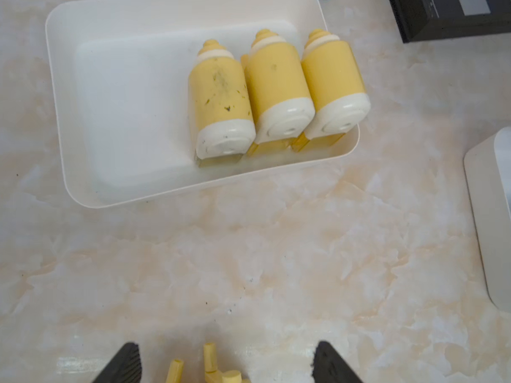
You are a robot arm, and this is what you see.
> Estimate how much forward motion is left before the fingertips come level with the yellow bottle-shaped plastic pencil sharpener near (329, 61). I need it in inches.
Looks like 7.5 inches.
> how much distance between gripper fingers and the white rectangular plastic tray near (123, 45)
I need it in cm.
Looks like 31.4 centimeters.
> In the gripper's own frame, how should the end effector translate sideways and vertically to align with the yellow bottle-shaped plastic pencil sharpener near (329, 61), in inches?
Shift 3.2 inches to the right and 3.0 inches up.
